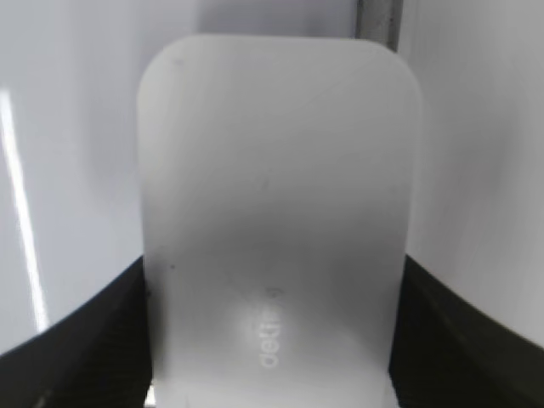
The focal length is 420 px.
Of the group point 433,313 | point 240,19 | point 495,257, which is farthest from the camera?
point 495,257

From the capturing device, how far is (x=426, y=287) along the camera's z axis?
0.093 m

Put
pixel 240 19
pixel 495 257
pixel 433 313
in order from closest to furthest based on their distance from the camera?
pixel 433 313 < pixel 240 19 < pixel 495 257

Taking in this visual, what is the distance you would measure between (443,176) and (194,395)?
111mm

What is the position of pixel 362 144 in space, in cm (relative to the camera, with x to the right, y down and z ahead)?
(2.0, -1.0, 9.2)

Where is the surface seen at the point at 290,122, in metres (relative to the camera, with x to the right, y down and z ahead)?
(0.004, -0.014, 0.090)

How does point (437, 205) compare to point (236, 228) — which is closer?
point (236, 228)

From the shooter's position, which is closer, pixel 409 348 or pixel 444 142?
pixel 409 348

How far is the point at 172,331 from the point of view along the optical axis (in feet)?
0.333

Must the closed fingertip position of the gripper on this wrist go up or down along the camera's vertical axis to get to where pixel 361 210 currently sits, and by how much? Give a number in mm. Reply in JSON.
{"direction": "up", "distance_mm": 20}

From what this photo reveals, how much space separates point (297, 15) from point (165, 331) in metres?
0.101

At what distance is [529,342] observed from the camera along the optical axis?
74 millimetres

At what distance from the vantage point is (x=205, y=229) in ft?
0.312

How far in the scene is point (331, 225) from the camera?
9.6cm

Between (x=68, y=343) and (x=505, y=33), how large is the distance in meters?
0.152

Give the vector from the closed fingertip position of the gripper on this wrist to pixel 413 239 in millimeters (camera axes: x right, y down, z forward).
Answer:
(55, -6, 41)

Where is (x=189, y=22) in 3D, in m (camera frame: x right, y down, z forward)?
(-0.027, -0.054, 0.136)

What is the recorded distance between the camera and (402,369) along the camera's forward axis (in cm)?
9.9

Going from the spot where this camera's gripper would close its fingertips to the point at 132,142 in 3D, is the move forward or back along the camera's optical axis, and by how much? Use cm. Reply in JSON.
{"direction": "forward", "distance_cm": 2.8}

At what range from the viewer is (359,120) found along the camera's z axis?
9.0 cm

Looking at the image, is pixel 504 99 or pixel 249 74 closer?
pixel 249 74

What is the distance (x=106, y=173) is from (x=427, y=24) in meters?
0.123

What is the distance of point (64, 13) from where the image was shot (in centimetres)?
13.7

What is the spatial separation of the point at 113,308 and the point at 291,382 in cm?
4.9

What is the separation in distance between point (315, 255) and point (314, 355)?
2.7 cm

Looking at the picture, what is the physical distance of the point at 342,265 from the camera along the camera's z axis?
9.8cm

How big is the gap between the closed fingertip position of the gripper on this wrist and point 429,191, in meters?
0.073
